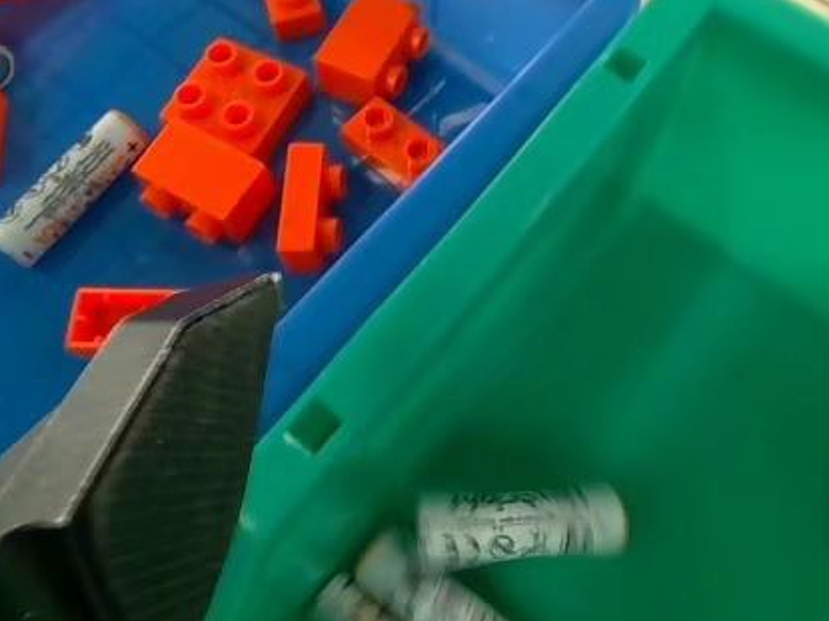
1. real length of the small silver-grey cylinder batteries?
Approximately 2.0in.
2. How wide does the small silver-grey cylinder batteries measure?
Approximately 0.6in.
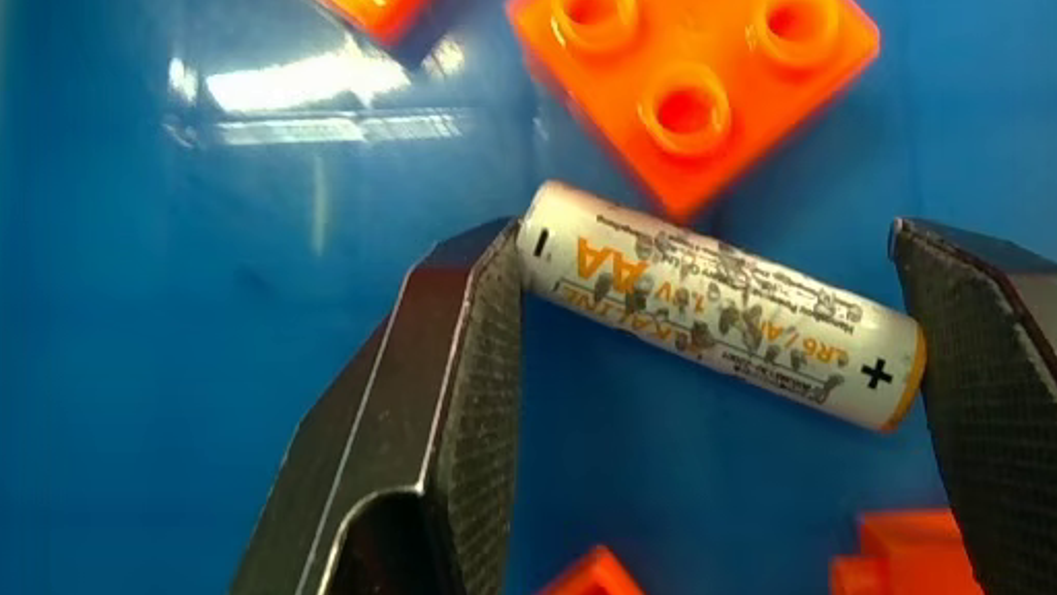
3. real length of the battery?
Approximately 2.0in.
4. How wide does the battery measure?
Approximately 0.6in.
